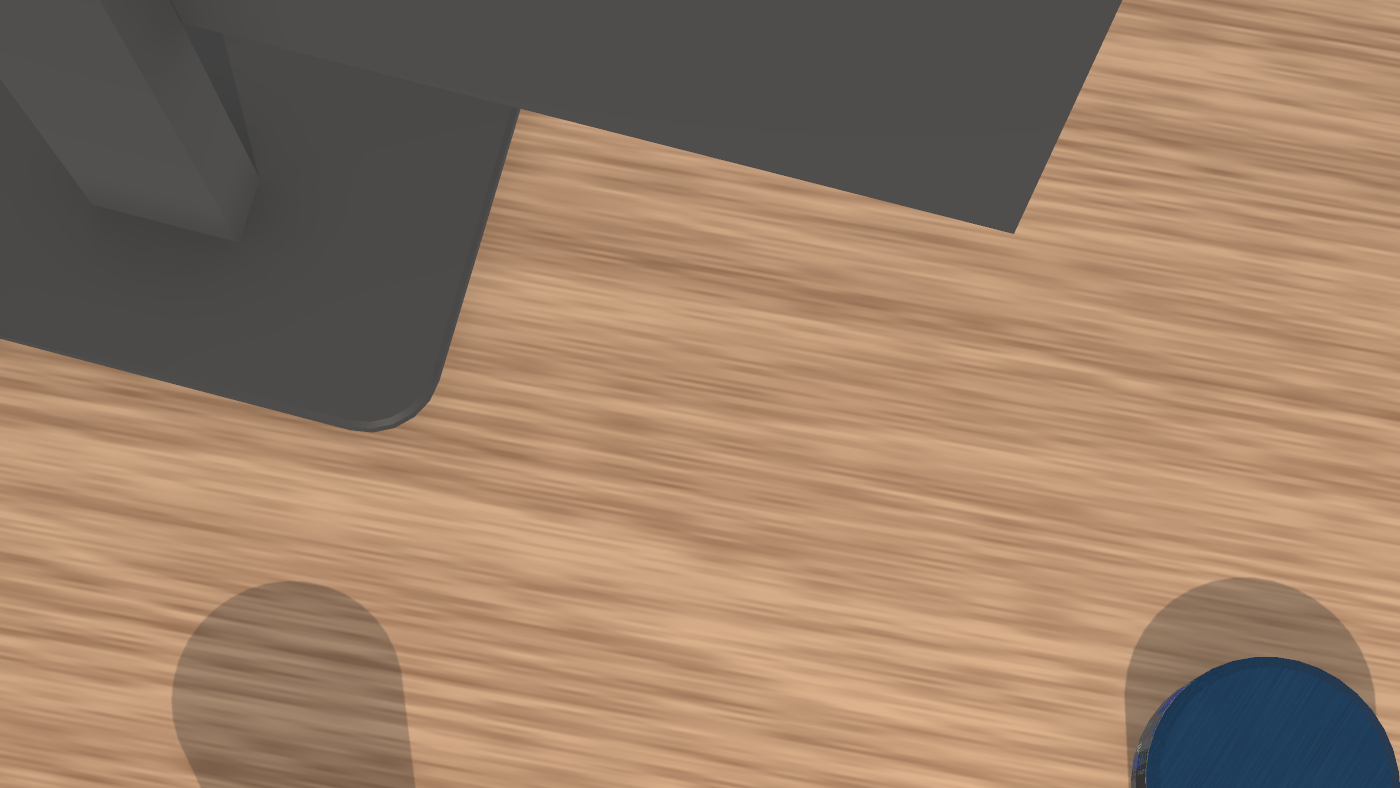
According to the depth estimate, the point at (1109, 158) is 884 millimeters from the camera.
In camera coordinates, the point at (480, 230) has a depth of 866 millimeters.
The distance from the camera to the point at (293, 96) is 875 millimeters.
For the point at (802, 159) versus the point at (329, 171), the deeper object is the point at (329, 171).
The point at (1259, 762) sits 797 millimeters from the camera.
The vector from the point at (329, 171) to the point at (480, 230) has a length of 59 millimeters.
